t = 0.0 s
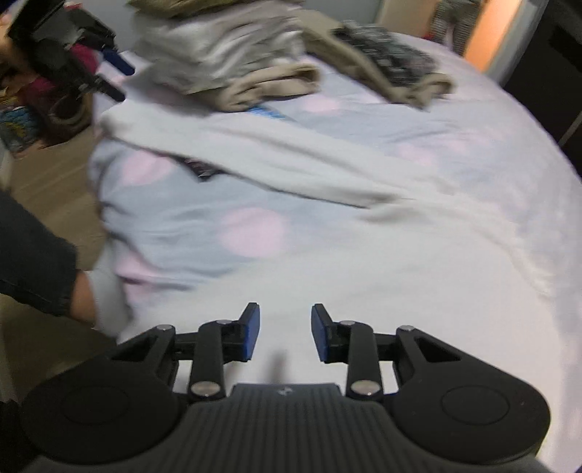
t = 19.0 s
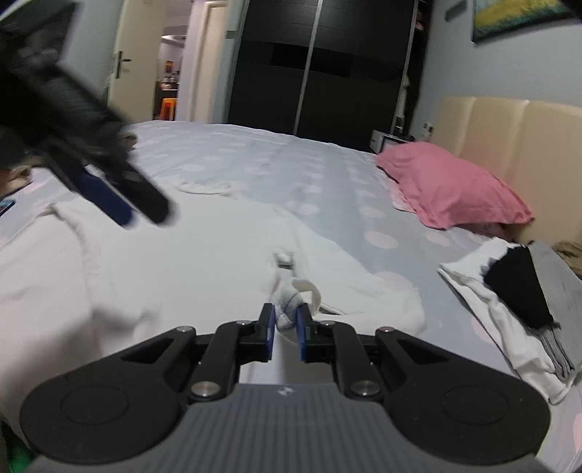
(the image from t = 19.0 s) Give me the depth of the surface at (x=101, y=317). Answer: 22.5 cm.
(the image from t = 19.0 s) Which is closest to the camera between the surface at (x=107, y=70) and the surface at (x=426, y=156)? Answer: The surface at (x=426, y=156).
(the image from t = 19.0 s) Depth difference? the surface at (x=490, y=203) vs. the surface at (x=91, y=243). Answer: 32.5 cm.
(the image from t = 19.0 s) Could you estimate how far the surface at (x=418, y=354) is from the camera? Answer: 7.1 cm.
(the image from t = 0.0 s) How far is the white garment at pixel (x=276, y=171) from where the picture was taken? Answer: 32.9 cm.
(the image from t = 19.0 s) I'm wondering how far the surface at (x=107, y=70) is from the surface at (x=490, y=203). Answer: 283.9 cm.
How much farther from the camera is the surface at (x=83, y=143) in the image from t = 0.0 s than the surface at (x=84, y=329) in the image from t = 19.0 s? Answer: 76.2 cm.
